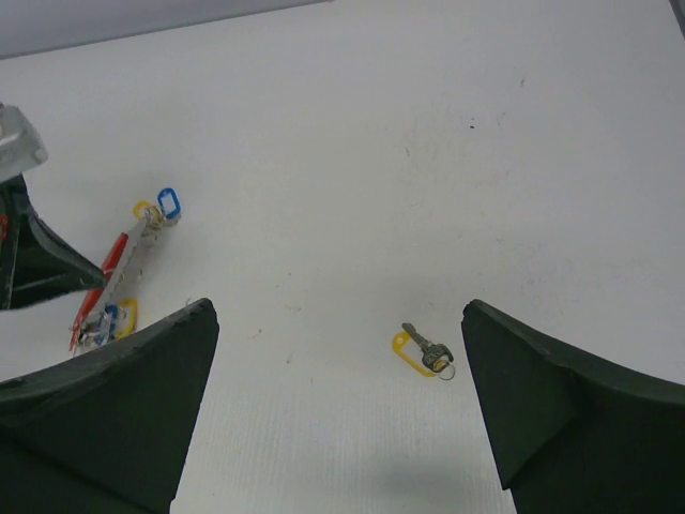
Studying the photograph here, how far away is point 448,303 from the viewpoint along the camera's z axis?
0.37 m

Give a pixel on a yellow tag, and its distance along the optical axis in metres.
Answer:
(400, 345), 0.365 metres

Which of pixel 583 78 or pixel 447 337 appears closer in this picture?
pixel 447 337

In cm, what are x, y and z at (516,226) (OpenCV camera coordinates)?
(16.1, -3.1, 38.9)

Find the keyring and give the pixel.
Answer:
(128, 317)

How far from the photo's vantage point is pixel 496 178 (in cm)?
41.5

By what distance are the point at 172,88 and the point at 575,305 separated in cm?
57.3

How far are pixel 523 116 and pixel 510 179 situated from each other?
0.08 metres

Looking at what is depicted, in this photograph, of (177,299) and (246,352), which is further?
(177,299)

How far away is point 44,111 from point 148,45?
0.19 m

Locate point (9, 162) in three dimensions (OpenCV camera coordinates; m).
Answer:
(-0.209, -0.061, 0.257)

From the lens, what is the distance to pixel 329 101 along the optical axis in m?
0.51

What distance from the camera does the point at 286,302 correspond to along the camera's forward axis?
40.7 centimetres

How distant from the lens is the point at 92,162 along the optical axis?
55.8 centimetres

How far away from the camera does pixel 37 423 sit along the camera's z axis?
6.2 cm

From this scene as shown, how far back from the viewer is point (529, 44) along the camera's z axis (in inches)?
18.83

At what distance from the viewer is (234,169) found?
49.5 cm

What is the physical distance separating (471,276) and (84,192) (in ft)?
1.61

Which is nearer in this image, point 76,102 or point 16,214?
point 16,214
